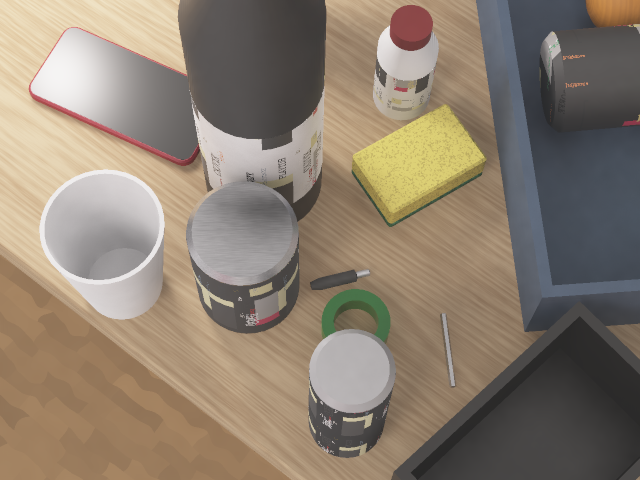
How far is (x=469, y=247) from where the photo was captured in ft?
3.122

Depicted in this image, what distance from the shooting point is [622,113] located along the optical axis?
0.928 meters

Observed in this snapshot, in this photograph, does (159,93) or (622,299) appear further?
(159,93)

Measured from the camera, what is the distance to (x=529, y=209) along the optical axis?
882mm

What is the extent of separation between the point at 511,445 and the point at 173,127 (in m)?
0.347

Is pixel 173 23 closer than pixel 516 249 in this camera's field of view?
No

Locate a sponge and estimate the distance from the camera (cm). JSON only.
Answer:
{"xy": [418, 165], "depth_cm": 94.4}

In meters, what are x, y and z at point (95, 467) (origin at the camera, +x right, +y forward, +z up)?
(-0.288, 1.638, -0.291)

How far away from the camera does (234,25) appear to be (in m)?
0.717

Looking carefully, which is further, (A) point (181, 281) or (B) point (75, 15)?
(B) point (75, 15)

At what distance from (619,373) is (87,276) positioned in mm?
384

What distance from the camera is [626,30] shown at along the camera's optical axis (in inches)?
36.61

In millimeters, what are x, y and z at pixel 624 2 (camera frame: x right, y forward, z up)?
(229, 963, 179)

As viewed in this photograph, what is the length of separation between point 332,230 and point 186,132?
0.136 meters

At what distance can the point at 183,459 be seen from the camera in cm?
164.3

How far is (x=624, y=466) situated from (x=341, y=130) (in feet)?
1.069

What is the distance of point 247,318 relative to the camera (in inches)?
34.97

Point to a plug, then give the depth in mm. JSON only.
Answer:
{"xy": [338, 279], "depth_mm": 931}

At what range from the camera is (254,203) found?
0.843 metres
